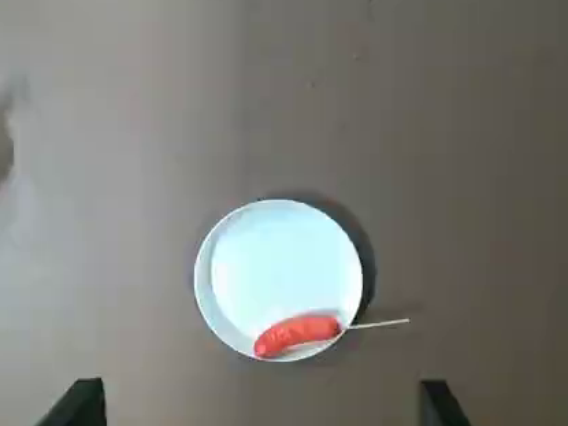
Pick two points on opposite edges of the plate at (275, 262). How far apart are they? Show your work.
Real span ≈ 18.4 cm
Opposite edges: (197, 301), (355, 248)
Span in the image = √((355 - 197)² + (301 - 248)²) = 167 px
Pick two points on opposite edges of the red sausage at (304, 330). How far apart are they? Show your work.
Real span ≈ 9.4 cm
Opposite edges: (255, 346), (336, 320)
Span in the image = √((336 - 255)² + (346 - 320)²) = 85 px
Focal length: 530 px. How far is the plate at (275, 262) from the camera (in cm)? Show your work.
Distance from the camera = focal length · real span / span in the image = 530 · 18.4 / 167 = 58.4 cm
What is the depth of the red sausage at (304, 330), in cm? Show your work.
Distance from the camera = focal length · real span / span in the image = 530 · 9.4 / 85 = 58.6 cm
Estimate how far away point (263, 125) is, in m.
0.570
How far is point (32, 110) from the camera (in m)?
0.577
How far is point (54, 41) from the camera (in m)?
0.565
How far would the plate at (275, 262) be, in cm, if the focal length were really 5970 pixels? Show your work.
Distance from the camera = focal length · real span / span in the image = 5970 · 18.4 / 167 = 657.8 cm
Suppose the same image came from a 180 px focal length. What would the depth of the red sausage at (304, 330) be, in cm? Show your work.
Distance from the camera = focal length · real span / span in the image = 180 · 9.4 / 85 = 19.9 cm
